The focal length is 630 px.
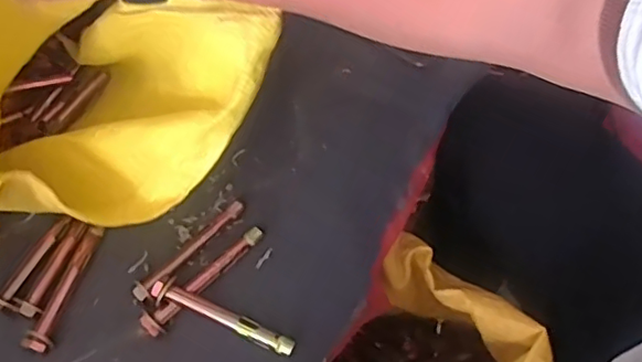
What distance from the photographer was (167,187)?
420 mm

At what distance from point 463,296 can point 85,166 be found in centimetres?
31.5

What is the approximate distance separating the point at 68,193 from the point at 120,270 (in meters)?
0.07

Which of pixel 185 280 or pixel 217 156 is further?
pixel 185 280

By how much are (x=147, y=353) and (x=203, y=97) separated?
0.18 metres

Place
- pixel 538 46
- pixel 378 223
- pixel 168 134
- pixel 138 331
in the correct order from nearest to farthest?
pixel 538 46
pixel 168 134
pixel 138 331
pixel 378 223

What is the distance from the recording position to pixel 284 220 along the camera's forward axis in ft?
1.58

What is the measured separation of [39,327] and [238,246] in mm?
148

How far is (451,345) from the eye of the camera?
679mm

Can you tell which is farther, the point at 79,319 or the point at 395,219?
the point at 395,219

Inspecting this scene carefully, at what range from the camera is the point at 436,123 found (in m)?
0.55

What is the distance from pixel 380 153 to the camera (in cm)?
53.3

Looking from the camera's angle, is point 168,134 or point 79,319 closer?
point 168,134

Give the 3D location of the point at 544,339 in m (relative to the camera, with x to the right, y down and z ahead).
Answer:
(0.176, 0.125, 0.499)

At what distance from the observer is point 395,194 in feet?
1.70

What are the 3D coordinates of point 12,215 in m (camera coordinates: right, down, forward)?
(-0.232, 0.026, 0.474)

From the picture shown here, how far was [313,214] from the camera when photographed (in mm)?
494

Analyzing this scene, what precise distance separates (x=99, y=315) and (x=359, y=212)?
0.21 metres

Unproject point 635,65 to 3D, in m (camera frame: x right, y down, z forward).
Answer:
(0.129, -0.047, 0.258)

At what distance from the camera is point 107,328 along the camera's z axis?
1.472 feet

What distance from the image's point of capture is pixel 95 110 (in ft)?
1.70

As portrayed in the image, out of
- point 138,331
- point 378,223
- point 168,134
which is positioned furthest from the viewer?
point 378,223

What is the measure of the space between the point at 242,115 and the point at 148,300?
6.17 inches
